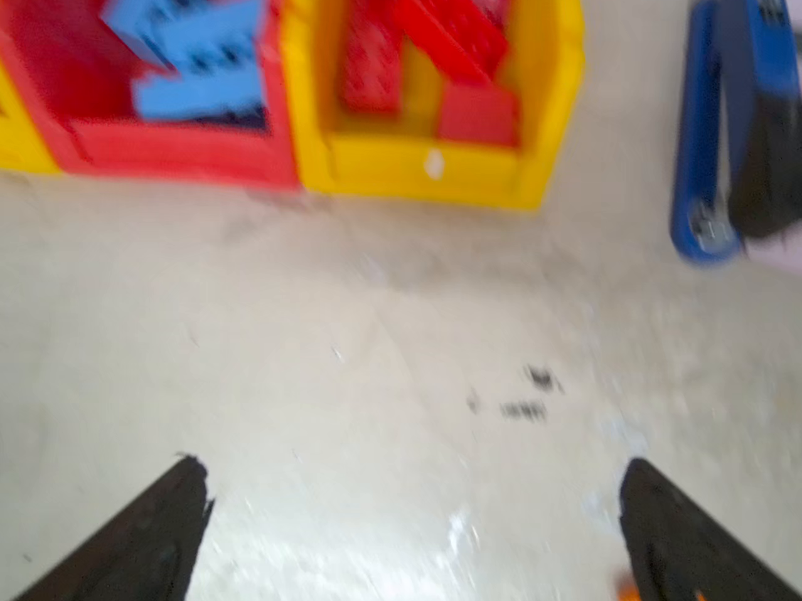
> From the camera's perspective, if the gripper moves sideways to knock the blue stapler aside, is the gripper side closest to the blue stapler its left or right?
right
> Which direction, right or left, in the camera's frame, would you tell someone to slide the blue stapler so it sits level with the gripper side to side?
left
